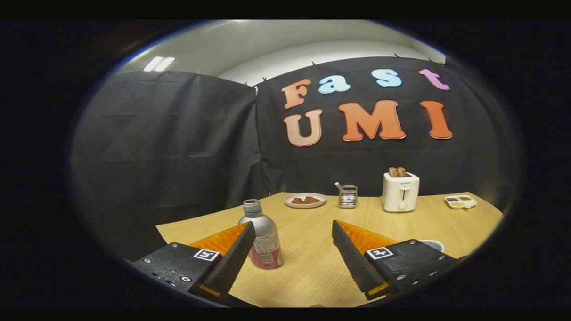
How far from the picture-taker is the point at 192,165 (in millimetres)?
1005

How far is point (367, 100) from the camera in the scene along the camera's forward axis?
843mm

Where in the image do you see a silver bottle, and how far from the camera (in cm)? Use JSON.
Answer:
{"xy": [262, 234], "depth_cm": 23.6}

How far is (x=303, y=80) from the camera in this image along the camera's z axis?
1166 millimetres

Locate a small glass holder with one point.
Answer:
(347, 196)

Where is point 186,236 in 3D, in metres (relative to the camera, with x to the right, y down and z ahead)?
(-0.351, 0.296, 0.396)

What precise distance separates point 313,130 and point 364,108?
1.387 ft

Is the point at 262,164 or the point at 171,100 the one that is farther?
the point at 262,164

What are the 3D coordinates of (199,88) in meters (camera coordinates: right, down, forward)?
(-0.745, -0.731, 1.053)

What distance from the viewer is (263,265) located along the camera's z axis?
0.782 ft

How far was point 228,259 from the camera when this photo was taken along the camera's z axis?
0.234ft

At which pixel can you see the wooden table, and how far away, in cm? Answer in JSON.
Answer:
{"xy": [313, 271], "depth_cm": 22.7}

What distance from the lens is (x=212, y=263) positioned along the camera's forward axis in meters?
0.06

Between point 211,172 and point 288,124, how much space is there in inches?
30.57

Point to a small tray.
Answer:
(460, 201)

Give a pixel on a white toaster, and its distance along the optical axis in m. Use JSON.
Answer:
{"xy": [401, 191], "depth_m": 0.447}

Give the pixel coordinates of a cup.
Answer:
(431, 244)

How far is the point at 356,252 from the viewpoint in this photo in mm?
75

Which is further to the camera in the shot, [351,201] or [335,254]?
[351,201]

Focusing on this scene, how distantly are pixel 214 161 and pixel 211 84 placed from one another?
82.4 centimetres

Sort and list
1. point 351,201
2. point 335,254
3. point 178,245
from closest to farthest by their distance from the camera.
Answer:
point 178,245 → point 335,254 → point 351,201

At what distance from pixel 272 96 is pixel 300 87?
13.56 inches

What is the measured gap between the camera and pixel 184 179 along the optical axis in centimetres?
94.6
